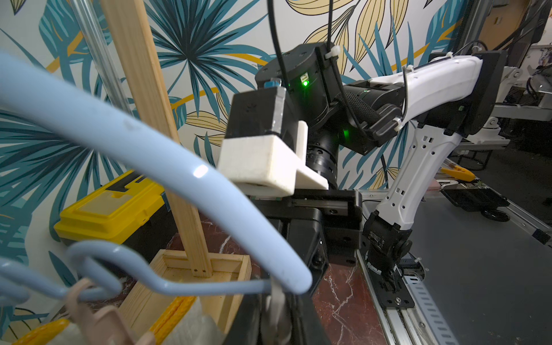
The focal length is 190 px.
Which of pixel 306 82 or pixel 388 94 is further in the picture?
pixel 388 94

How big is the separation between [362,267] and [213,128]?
60.1 cm

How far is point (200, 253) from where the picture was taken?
1.455 ft

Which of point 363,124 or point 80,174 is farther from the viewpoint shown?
point 80,174

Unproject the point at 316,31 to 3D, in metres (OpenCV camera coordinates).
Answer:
(0.113, -0.360, 0.527)

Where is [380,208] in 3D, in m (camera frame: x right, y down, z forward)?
(0.232, 0.076, 0.427)

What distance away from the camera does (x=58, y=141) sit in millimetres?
477

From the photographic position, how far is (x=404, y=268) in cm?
49.0

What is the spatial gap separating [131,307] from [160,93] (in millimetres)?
404

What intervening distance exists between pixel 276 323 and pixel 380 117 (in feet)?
0.70

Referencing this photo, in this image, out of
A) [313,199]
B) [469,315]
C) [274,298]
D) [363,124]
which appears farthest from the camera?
[469,315]

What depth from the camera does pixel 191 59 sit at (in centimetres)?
57.3

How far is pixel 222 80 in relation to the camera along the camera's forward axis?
0.60 m

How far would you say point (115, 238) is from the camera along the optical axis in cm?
40.2

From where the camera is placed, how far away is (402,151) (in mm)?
691

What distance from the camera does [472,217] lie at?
62.0cm

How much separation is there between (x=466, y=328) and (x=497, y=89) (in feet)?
1.38

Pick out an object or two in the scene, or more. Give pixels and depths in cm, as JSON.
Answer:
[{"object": "bar", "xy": [149, 149], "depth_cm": 3.9}, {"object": "grey clip", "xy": [276, 296], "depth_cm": 6.6}]
